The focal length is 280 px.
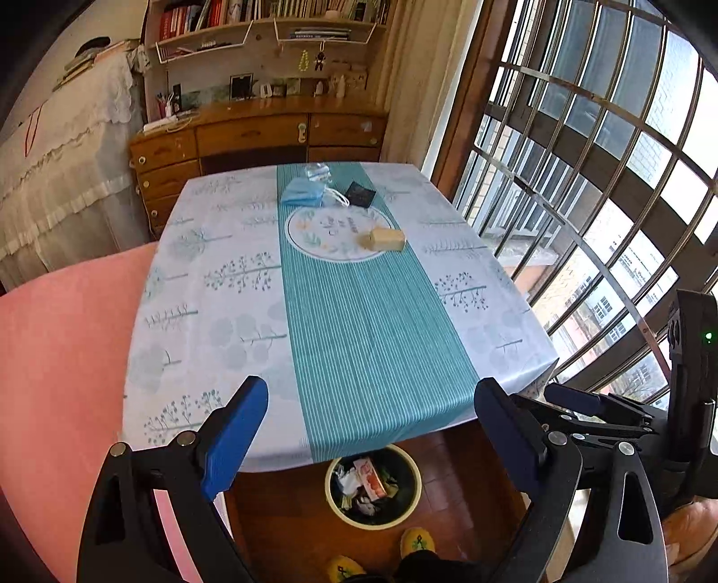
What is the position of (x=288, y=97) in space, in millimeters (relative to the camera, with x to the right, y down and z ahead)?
(-432, -1118, 1096)

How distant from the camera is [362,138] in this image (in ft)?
3.522

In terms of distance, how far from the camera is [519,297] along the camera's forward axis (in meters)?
0.466

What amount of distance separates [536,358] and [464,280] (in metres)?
0.185

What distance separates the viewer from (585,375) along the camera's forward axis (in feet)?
2.016

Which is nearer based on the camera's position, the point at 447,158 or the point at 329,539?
the point at 329,539

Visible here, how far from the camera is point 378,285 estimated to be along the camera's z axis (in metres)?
0.423

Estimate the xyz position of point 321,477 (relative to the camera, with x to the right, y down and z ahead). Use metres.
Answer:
(-0.164, 0.565, 0.786)

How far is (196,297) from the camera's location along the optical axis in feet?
1.166

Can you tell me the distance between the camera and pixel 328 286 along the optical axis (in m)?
0.407

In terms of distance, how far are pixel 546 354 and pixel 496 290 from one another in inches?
5.88

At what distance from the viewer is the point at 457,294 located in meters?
0.441

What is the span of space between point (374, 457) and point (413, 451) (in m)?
0.217

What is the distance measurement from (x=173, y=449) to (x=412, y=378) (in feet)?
0.985

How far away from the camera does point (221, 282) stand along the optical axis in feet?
1.247

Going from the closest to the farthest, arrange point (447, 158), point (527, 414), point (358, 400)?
point (527, 414)
point (358, 400)
point (447, 158)

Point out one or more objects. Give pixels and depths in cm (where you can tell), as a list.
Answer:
- wooden sideboard (260,135): 93.1 cm
- tan box (385,239): 46.0 cm
- round waste bin (374,489): 67.2 cm
- dark packet (360,194): 57.0 cm
- white cloth (216,287): 37.2 cm
- pink cover (59,359)

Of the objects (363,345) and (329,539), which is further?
(329,539)
